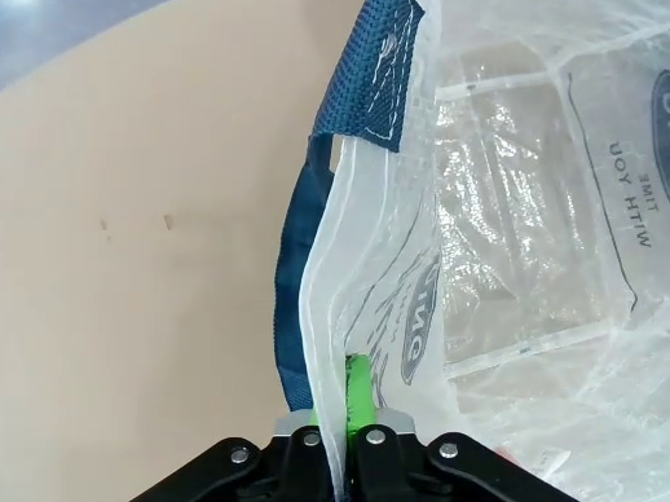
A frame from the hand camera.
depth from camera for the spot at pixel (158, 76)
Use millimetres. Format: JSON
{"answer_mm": 364}
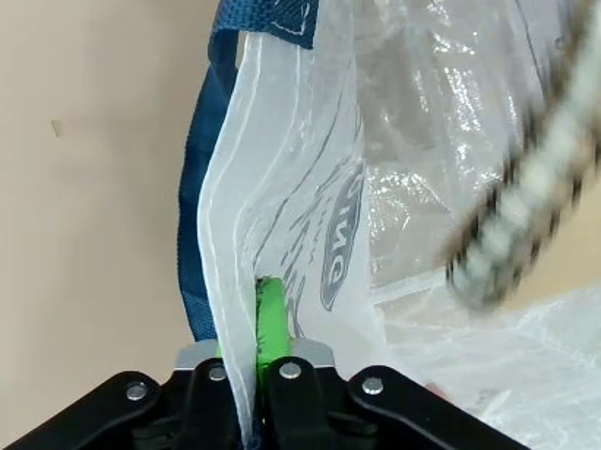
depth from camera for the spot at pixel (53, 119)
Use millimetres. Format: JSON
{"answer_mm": 343}
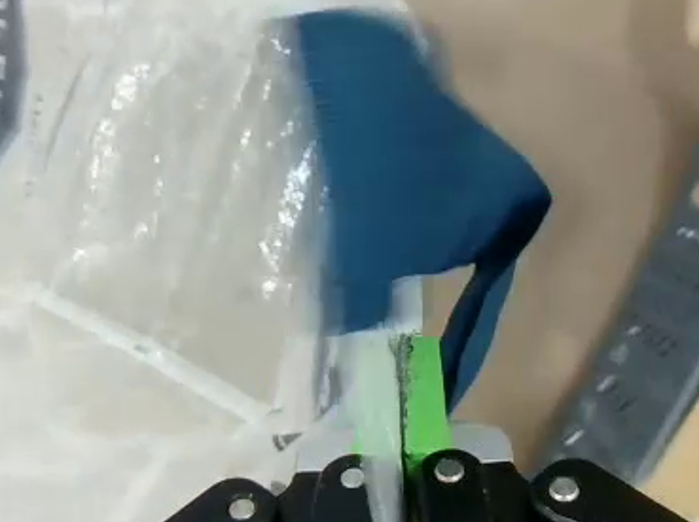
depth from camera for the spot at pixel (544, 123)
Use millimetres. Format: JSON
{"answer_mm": 373}
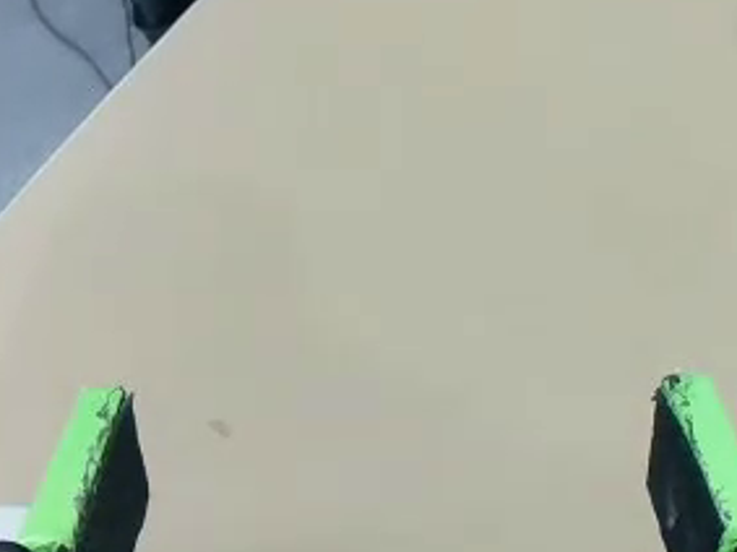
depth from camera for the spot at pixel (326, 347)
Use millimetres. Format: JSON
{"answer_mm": 533}
